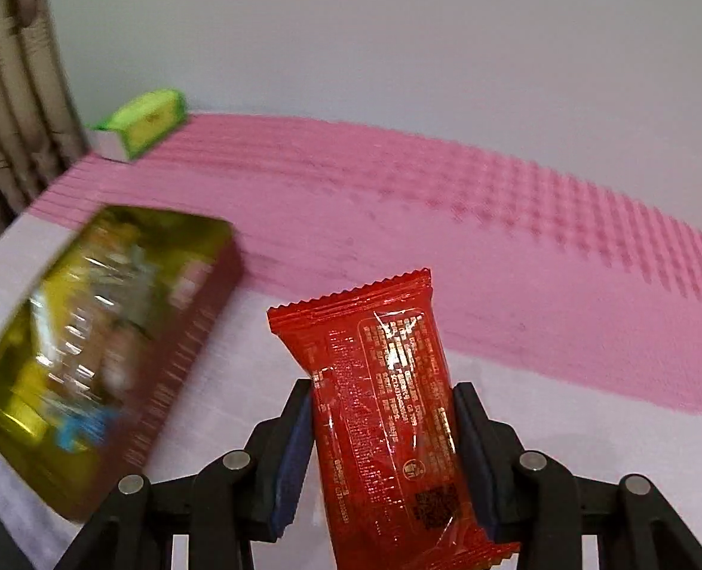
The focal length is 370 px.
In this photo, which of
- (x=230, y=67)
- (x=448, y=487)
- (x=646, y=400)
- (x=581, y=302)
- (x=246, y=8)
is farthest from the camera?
(x=230, y=67)

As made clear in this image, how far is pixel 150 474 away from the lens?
18.9 cm

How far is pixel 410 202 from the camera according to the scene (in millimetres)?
356

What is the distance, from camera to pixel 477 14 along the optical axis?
30.9cm

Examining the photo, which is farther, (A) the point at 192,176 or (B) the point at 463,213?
(A) the point at 192,176

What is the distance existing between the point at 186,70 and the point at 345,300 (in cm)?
60.0

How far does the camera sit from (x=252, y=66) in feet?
1.520

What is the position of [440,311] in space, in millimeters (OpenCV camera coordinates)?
(66, 19, 267)

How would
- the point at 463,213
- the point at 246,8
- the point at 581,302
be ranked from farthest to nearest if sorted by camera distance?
the point at 246,8
the point at 463,213
the point at 581,302

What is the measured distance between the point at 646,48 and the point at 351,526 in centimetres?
48.2

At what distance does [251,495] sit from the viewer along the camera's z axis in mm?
68

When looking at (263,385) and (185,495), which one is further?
(263,385)

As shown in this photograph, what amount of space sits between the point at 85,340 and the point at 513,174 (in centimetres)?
45.5

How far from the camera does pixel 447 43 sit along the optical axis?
1.142 feet

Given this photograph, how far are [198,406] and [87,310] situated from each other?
11.3 cm

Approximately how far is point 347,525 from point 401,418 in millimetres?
38

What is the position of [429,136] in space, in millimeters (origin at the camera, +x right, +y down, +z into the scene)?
(100, -196, 447)

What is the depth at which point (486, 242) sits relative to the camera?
0.316 metres

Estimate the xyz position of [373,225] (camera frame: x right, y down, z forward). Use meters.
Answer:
(0.020, -0.054, 0.332)

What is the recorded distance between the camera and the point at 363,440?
0.342ft

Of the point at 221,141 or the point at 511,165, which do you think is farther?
the point at 221,141

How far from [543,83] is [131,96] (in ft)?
2.430

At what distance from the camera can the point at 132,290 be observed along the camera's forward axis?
0.831ft
